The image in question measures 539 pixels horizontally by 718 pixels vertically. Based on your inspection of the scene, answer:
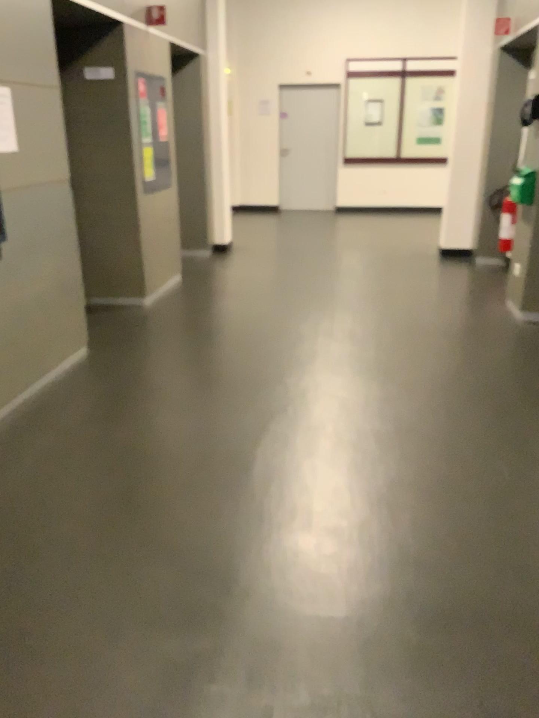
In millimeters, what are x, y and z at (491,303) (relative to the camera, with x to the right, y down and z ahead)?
(1834, -397, 4965)

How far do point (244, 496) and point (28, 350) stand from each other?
1.54 metres

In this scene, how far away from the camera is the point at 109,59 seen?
14.5ft

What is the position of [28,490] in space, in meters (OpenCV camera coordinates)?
(-0.98, 0.57, 2.45)

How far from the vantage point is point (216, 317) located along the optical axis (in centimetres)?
469

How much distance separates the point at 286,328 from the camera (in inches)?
174

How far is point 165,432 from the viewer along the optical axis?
2.94m

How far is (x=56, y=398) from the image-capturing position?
329 centimetres

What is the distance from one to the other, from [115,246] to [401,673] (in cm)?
393

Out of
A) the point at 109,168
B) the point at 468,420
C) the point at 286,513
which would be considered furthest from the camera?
the point at 109,168

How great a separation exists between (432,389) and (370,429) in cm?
62

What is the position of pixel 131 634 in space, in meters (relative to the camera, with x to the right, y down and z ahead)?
(-0.40, 0.82, 1.75)

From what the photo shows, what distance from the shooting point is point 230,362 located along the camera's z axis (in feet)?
12.5

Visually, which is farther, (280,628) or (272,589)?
(272,589)

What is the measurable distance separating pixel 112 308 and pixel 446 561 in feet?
11.6

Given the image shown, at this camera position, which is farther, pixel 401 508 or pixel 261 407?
pixel 261 407

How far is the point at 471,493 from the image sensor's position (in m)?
2.44

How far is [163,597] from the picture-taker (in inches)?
74.5

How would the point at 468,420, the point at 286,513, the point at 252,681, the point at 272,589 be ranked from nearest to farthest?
the point at 252,681 → the point at 272,589 → the point at 286,513 → the point at 468,420

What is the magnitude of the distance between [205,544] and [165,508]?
0.28 m

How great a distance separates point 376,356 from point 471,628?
2228 millimetres

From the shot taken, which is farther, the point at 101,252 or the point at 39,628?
the point at 101,252

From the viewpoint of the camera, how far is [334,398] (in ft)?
10.8
